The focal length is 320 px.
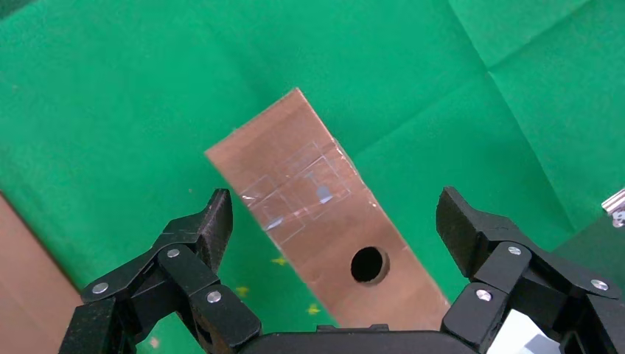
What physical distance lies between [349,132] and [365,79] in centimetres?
6.8

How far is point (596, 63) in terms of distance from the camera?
17.91 inches

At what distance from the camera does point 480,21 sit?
0.418 metres

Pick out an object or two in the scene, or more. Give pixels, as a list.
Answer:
- cardboard box (324,220)

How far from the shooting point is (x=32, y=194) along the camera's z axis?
1.141ft

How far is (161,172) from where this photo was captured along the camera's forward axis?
370 mm

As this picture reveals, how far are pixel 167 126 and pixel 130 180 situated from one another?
2.94 inches

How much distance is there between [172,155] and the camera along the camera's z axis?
0.370 m

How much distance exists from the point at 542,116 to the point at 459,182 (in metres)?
0.155

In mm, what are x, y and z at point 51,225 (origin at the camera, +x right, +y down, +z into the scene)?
(-292, 50, 355)

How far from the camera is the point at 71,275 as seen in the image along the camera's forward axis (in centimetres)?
36.4

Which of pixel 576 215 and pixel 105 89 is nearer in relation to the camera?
pixel 105 89

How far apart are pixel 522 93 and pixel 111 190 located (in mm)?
540

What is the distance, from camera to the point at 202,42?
362 millimetres

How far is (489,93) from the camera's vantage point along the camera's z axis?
42.9 cm

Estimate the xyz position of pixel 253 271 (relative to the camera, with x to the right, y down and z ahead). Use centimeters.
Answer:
(-7.5, 11.4, 40.4)
